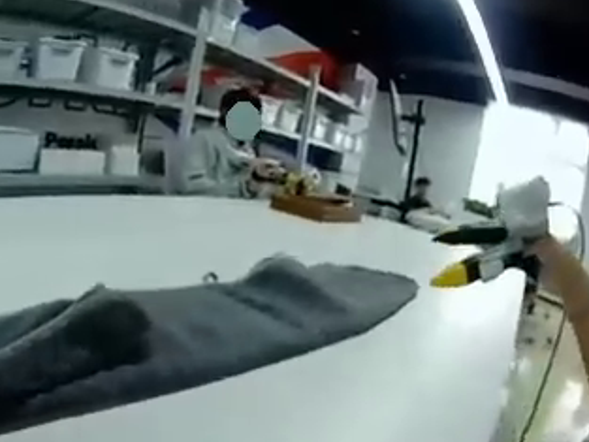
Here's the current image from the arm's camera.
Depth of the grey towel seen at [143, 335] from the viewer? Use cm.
Its depth is about 28.2 centimetres.
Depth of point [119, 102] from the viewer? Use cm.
Its depth is about 282.5 centimetres.
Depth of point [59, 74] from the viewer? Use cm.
Its depth is about 186.4 centimetres.
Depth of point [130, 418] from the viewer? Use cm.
Its depth is about 22.0 centimetres.
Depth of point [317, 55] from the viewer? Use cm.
Its depth is about 489.0 centimetres.
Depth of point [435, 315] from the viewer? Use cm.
Its depth is about 58.8 centimetres.
